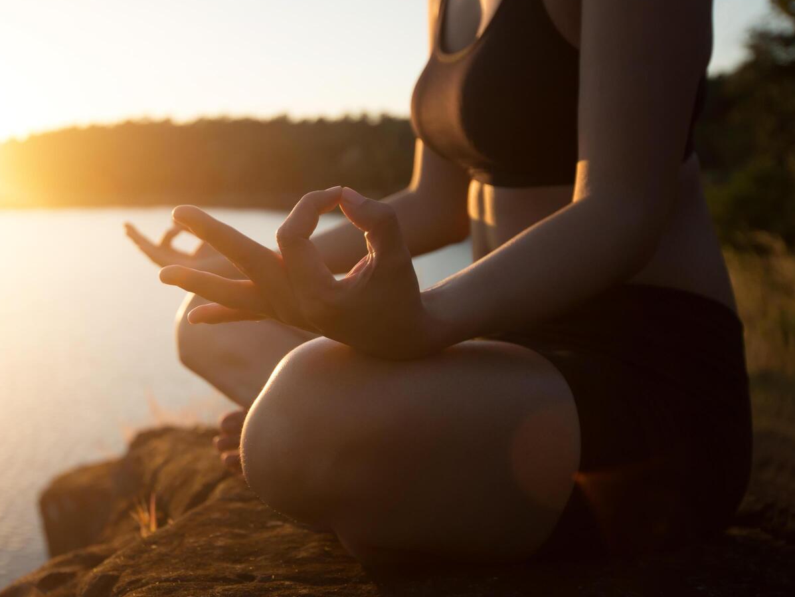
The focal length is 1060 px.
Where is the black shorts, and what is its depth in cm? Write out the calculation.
Location: (650, 419)
Edges: (648, 286), (650, 549)
Apparent size = sqrt((650 - 648)^2 + (549 - 286)^2) = 263 px
Real size ≈ 21.0 cm
Distance from the camera = focal length * real size / apparent size = 1060 * 21.0 / 263 = 84.6 cm
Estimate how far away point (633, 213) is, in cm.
78.1
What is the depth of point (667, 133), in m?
0.80
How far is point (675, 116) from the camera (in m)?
0.80
